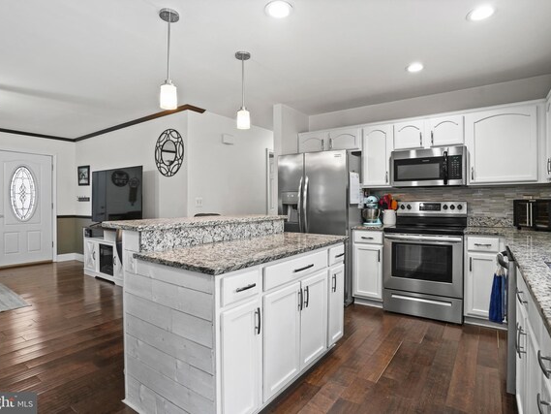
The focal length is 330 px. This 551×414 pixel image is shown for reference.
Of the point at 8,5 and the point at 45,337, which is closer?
the point at 8,5

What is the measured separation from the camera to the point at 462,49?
2696 millimetres

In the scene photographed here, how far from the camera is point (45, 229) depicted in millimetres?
6326

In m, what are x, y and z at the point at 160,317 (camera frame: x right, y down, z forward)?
(-0.61, 0.59, 1.76)

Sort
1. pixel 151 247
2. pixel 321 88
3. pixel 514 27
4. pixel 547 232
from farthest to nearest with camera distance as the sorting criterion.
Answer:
1. pixel 321 88
2. pixel 547 232
3. pixel 514 27
4. pixel 151 247

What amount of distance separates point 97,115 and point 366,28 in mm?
4169

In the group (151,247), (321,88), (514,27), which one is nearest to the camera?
(151,247)

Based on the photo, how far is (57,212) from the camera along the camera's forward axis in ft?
21.3

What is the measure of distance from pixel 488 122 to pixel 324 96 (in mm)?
1736

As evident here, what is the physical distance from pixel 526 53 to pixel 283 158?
2528mm

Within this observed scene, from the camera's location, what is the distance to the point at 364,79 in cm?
338

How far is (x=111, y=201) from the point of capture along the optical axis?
524 cm

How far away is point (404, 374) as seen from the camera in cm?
225

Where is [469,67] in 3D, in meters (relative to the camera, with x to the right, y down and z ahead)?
(1.81, -1.30, 3.04)

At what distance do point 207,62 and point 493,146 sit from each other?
113 inches

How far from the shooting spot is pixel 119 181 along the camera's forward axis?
16.7ft

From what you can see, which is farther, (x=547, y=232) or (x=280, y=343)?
(x=547, y=232)

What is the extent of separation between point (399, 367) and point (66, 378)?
2.30 metres

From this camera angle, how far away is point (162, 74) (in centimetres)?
326

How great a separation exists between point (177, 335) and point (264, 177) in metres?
4.07

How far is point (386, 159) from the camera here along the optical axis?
3.77 m

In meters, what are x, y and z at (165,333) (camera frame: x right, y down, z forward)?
(-0.58, 0.66, 1.73)

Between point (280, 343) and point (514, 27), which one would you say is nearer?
point (280, 343)
